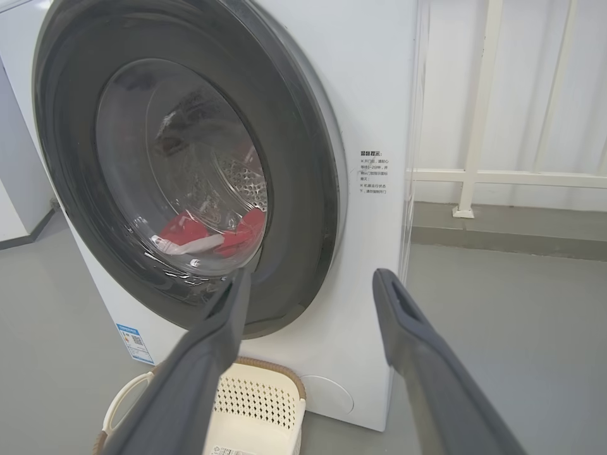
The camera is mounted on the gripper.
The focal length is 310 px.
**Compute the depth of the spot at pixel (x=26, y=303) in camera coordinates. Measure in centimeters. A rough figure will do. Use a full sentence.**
The spot at pixel (x=26, y=303) lies at roughly 95 cm from the camera.

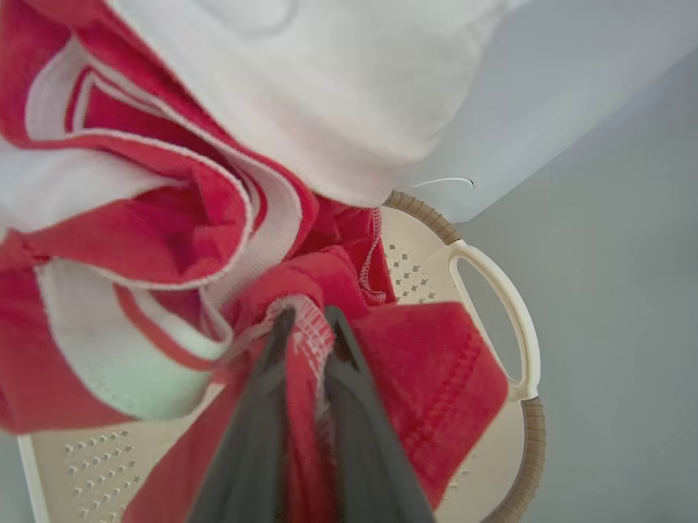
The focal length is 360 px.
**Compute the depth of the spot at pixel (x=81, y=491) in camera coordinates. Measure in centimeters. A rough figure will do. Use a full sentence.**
The spot at pixel (x=81, y=491) lies at roughly 18 cm from the camera.

